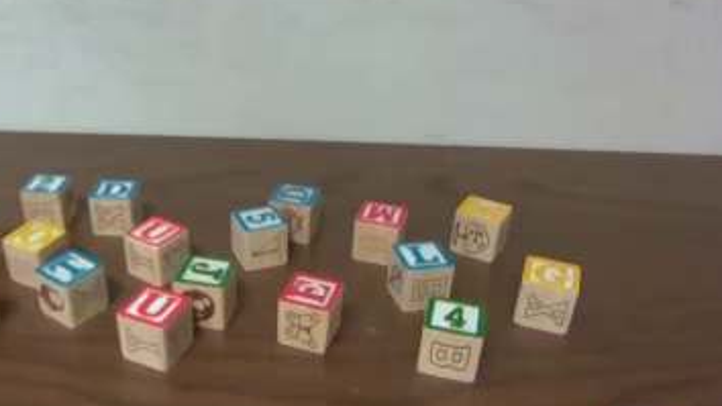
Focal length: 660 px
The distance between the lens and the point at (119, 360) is 13 inches.
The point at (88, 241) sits 17 inches from the camera.
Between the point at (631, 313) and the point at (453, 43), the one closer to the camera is the point at (631, 313).
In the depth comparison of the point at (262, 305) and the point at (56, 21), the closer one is the point at (262, 305).
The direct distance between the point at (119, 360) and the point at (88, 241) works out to 5 inches.
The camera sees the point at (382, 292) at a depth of 17 inches.
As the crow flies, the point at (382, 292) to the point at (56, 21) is 15 inches.
